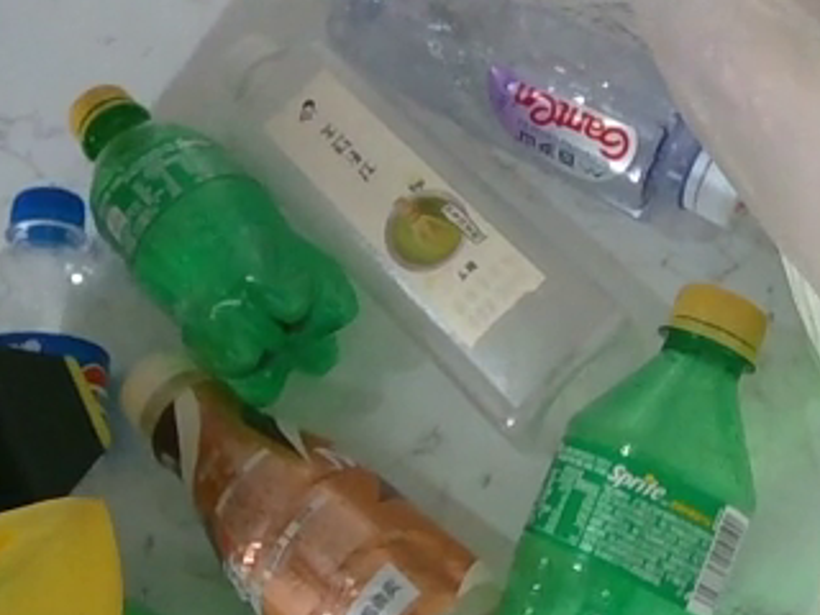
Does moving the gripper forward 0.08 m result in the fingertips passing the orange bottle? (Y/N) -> N.
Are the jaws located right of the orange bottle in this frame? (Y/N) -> Y.
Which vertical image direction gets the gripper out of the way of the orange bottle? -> Up.
